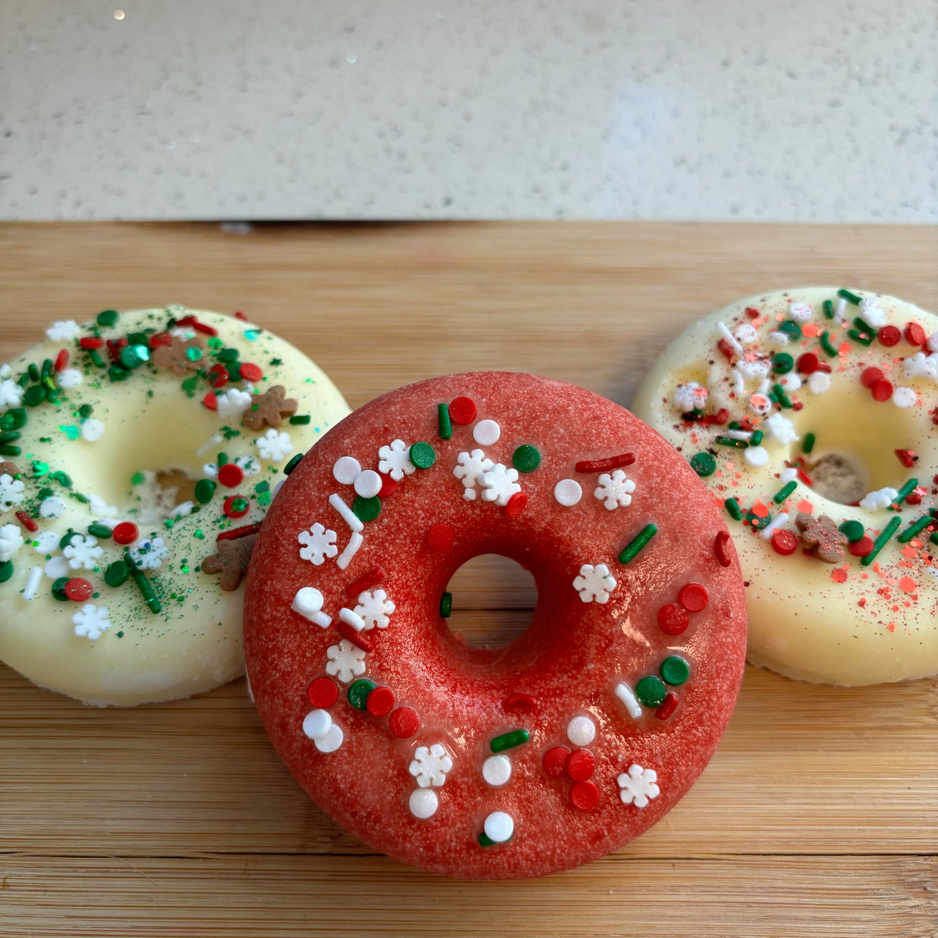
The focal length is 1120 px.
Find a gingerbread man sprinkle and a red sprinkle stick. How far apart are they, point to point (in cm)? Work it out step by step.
Gingerbread man sprinkle: at (821, 537), depth ≈ 17.6 cm
Red sprinkle stick: at (606, 463), depth ≈ 16.1 cm
Gap in the image plane ≈ 3.7 cm
Depth gap = 17.6 - 16.1 = 1.5 cm
Total distance = sqrt(gap in the image plane^2 + depth gap^2) = sqrt(3.7^2 + 1.5^2) = 4.0 cm
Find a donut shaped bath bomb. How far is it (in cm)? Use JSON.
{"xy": [533, 695], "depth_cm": 16.1}
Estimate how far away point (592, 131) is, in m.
0.246
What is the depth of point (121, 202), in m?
0.236
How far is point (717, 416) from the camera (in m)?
0.187
